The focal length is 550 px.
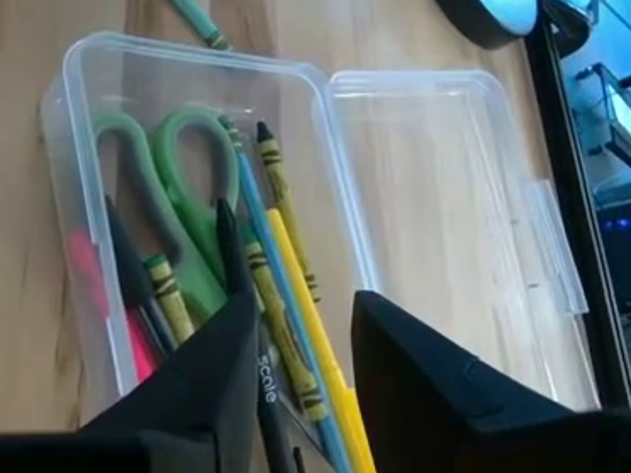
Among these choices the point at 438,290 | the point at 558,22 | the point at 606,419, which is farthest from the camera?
the point at 558,22

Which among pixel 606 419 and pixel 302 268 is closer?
pixel 606 419

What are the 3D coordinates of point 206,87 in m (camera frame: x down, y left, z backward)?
(-0.069, 0.051, -0.248)

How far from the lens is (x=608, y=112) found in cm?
312.0

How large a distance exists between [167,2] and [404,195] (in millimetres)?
175

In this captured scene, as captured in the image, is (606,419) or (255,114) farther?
(255,114)

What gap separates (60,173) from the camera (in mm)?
187

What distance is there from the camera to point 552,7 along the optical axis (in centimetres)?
55.0

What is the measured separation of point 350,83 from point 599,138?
321.3 cm

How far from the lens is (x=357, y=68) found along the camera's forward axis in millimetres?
340

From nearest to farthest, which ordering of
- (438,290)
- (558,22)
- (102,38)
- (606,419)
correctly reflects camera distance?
(606,419) → (102,38) → (438,290) → (558,22)

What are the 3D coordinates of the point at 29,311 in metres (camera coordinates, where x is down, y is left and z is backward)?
(0.025, 0.094, -0.171)

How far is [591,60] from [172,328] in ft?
12.380

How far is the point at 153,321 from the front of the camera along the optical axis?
18.6cm

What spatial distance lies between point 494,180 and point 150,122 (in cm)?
28.9

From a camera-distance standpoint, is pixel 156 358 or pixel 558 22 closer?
pixel 156 358

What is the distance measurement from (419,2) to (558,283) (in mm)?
244

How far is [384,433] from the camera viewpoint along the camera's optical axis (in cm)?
8.5

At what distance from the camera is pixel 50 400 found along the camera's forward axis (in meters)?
0.169

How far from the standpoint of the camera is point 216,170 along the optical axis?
9.24 inches

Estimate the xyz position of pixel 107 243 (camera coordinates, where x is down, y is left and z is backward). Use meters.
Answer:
(0.002, 0.061, -0.156)

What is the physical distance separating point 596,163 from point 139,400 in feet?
11.346

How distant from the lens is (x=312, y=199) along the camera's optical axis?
11.01 inches
